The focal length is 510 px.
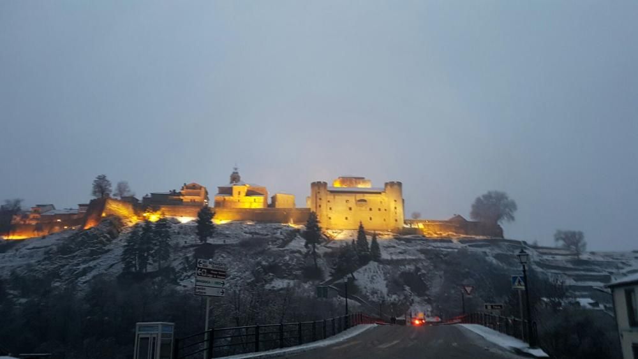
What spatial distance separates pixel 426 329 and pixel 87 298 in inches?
2420

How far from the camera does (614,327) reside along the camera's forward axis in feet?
123

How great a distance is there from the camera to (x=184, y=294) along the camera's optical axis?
77.4 m

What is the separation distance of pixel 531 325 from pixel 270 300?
5243 cm

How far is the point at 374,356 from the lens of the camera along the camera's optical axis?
14953 millimetres

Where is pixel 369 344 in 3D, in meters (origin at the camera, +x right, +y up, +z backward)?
(1.91, -6.31, -19.42)

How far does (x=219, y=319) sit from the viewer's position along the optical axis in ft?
173

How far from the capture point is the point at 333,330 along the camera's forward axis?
936 inches

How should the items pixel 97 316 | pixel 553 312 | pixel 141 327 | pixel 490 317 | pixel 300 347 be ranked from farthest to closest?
1. pixel 97 316
2. pixel 553 312
3. pixel 490 317
4. pixel 300 347
5. pixel 141 327

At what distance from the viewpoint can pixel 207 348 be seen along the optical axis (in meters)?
13.4

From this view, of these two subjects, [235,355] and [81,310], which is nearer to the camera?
[235,355]

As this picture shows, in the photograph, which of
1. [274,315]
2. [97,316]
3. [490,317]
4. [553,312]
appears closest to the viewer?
[490,317]

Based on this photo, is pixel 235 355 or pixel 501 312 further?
pixel 501 312

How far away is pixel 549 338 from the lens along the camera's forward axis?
36.5 m

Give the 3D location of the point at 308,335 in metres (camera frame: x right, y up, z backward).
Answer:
(-0.54, -7.93, -25.92)

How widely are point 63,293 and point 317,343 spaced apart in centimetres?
7154

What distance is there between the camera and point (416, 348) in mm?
17672

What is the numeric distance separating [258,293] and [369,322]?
35.7 m

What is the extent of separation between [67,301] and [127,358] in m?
21.3

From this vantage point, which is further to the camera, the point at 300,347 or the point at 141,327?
the point at 300,347

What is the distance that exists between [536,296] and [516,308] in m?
5.48

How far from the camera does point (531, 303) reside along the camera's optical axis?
45.3 metres

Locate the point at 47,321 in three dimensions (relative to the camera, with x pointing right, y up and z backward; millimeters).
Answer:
(-34641, -18155, -64938)
